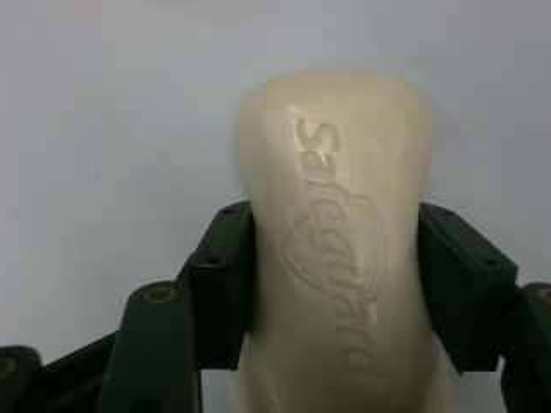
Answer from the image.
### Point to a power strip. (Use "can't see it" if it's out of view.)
can't see it

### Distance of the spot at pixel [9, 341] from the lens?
Approx. 114 millimetres.

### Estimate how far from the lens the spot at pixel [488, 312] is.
Approx. 63 millimetres.

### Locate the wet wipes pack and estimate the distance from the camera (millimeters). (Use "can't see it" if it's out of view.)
can't see it

